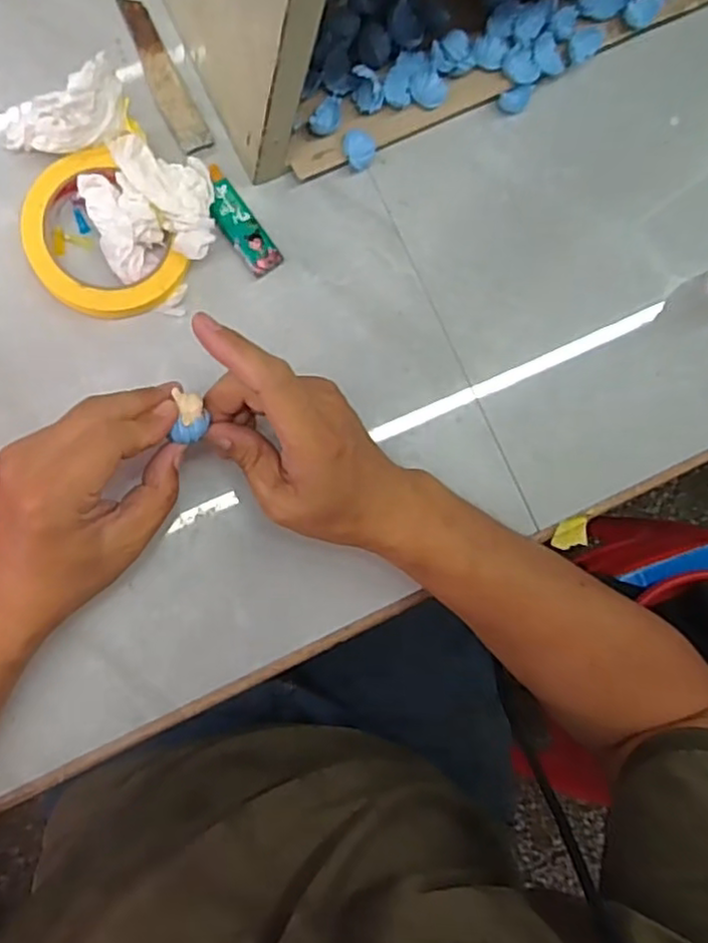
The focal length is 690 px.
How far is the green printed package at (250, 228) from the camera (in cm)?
46.5
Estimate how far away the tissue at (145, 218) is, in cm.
44.5
